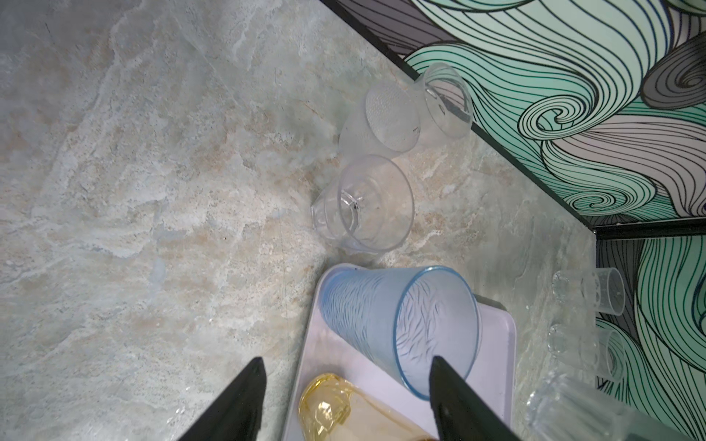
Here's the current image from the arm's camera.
Give me the depth of point (x=470, y=137). Report lengths in m. Tell me briefly.
Estimated at 0.450 meters.

closest to cam between point (x=387, y=47) and point (x=85, y=43)? Answer in a sentence.
It looks like point (x=85, y=43) is nearer.

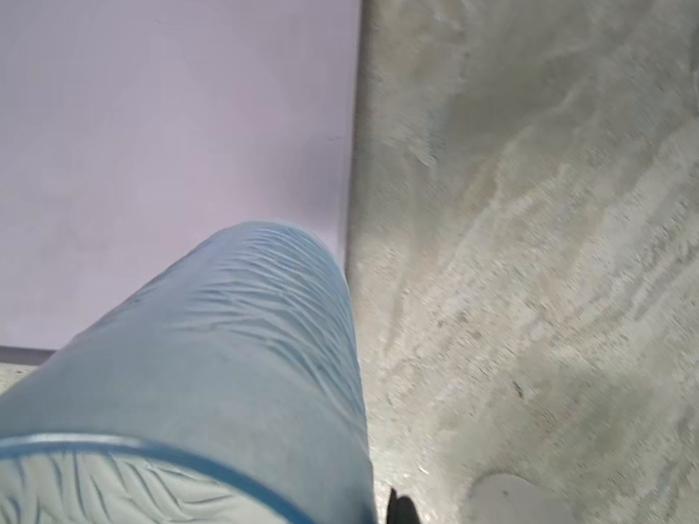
Give me the depth of point (x=356, y=277). Report lengths in m. Tell me briefly.
Estimated at 0.307 meters.

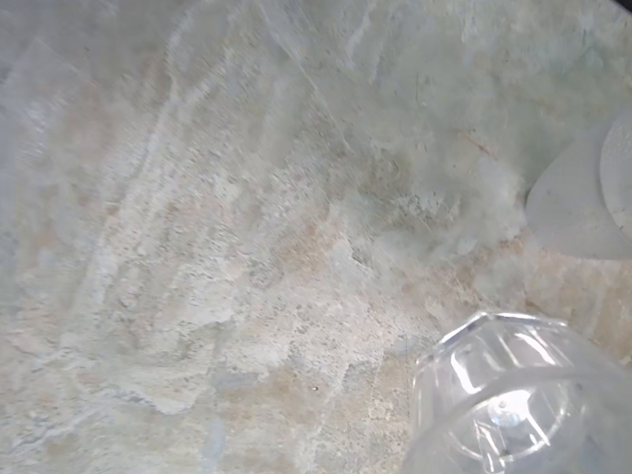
Give me the depth of point (x=220, y=370). Report lengths in m. Tell me briefly.
Estimated at 0.243 meters.

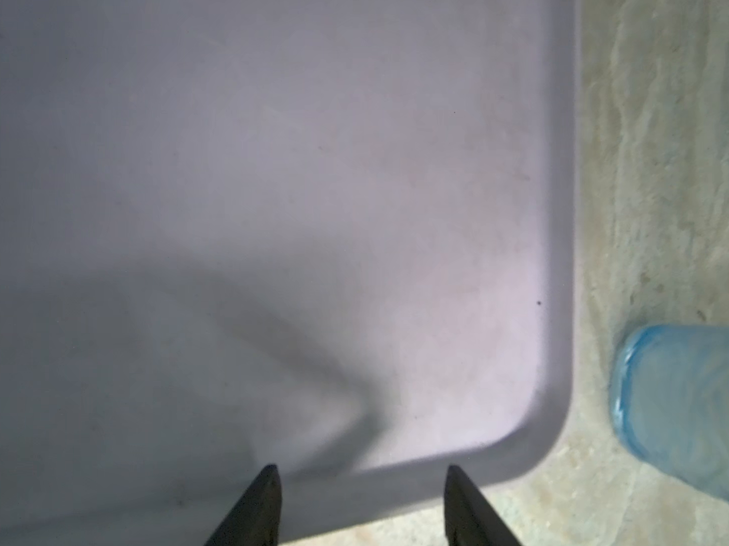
Give me the depth of point (x=710, y=520). Report lengths in m. Tell me briefly.
Estimated at 0.185 meters.

